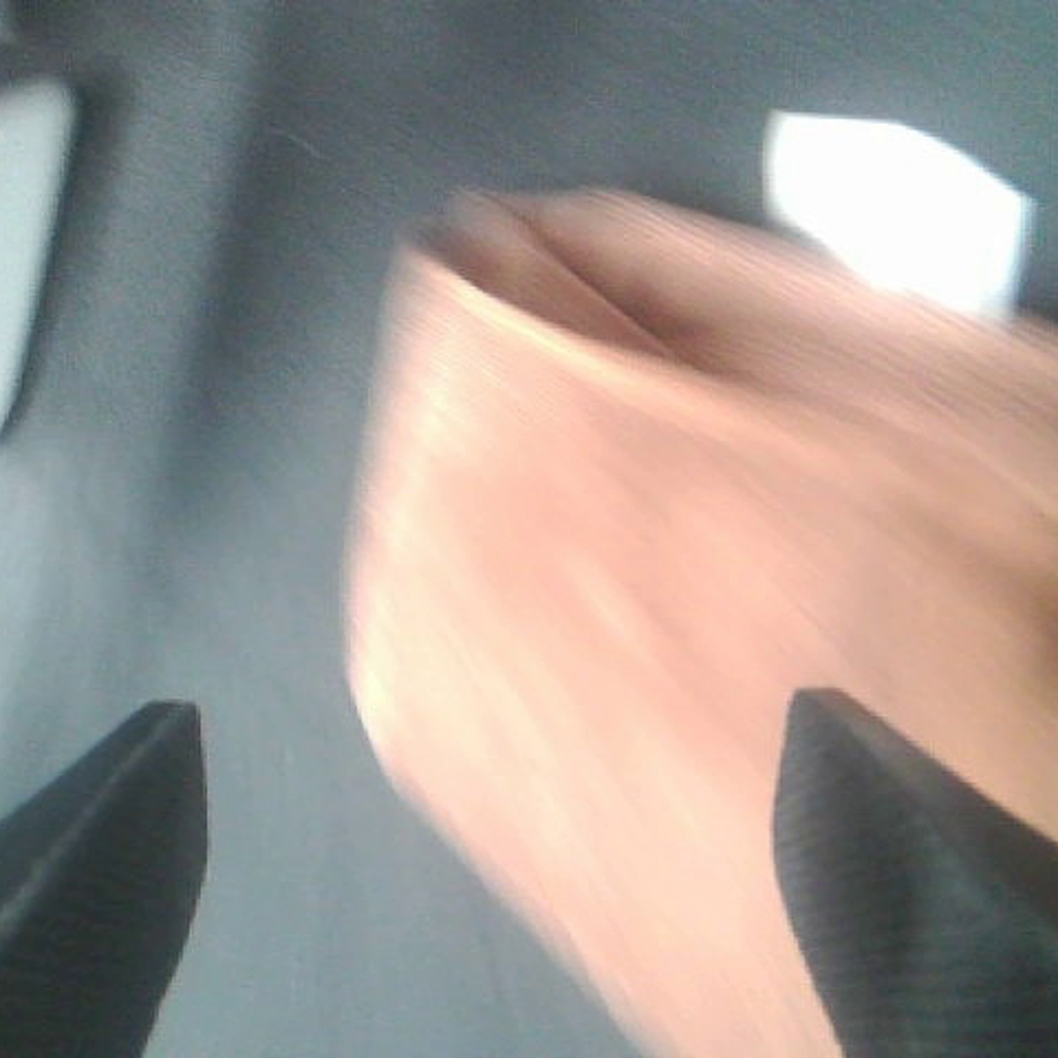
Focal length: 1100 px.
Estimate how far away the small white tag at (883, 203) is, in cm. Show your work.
True size: about 5.2 cm
Edge pixels: (764, 167), (1024, 246)
Size in pixels = sqrt((1024 - 764)^2 + (246 - 167)^2) = 272 px
Distance from the camera = focal length * true size / size in pixels = 1100 * 5.2 / 272 = 21.0 cm
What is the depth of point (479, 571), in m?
0.27
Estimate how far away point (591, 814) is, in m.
0.24
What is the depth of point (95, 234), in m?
0.40
